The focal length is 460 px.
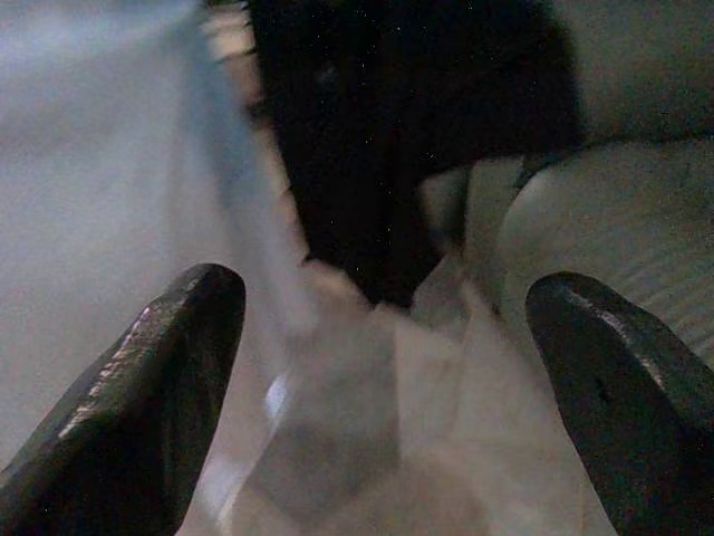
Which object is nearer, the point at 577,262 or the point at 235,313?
the point at 235,313

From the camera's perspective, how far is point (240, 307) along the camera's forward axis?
98 mm

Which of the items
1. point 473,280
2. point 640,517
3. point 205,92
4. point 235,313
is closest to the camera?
point 640,517

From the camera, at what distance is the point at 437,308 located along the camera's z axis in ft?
3.463

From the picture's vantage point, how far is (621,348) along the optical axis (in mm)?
68

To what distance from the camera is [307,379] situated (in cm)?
92.2

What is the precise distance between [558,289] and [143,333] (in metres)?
0.074

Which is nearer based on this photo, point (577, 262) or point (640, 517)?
point (640, 517)

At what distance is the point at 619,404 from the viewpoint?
69mm

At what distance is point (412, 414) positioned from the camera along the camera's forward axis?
0.877 meters

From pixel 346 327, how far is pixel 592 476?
37.08 inches

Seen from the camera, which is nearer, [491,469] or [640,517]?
[640,517]

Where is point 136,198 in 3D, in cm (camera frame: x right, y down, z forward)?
(-19.0, -5.8, 38.3)

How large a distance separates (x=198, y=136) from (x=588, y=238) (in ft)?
1.634

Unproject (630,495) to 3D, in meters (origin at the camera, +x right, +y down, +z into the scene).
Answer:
(0.040, 0.034, 0.067)

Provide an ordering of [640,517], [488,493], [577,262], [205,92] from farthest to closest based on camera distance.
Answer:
1. [488,493]
2. [577,262]
3. [205,92]
4. [640,517]

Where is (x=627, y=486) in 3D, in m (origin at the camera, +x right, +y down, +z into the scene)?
(0.040, 0.033, 0.068)

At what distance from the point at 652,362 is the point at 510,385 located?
36.36 inches

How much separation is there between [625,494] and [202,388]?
0.068 meters

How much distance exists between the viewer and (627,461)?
6.8cm

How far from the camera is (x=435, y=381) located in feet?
3.033

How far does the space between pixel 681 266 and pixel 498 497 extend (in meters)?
0.486

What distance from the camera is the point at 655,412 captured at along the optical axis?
2.40 inches
